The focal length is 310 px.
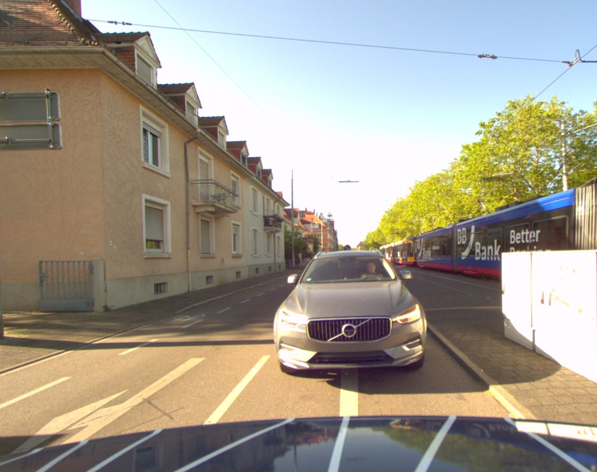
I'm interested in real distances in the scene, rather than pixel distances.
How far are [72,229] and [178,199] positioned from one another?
4.51 metres

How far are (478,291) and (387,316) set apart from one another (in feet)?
32.4

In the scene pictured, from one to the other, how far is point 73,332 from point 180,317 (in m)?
2.54

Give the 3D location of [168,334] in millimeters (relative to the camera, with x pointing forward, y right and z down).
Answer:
(7769, -2938, 2329)

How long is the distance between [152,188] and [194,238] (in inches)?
139

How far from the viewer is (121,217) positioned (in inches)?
438

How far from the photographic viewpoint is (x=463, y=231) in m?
17.1

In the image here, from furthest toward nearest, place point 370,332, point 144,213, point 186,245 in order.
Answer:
point 186,245, point 144,213, point 370,332

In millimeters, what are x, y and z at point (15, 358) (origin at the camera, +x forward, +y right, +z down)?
(6306, -4921, 2206)

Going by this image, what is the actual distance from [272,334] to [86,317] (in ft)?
27.0

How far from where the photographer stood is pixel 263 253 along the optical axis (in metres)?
26.7

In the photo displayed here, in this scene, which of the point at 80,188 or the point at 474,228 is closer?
the point at 80,188

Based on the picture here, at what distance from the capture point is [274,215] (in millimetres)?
30651

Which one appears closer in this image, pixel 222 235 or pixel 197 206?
pixel 197 206

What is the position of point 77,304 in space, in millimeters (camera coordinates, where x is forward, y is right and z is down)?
(10104, -6236, 2029)

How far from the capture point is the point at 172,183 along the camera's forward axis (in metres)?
14.1

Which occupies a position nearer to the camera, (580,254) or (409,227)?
(580,254)

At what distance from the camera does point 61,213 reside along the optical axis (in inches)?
415

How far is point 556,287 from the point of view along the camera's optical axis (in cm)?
332

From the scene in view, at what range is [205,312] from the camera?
1062 centimetres

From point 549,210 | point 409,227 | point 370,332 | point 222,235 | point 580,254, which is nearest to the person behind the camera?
point 370,332

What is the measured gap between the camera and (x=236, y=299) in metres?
13.7

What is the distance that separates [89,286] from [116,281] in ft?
2.74
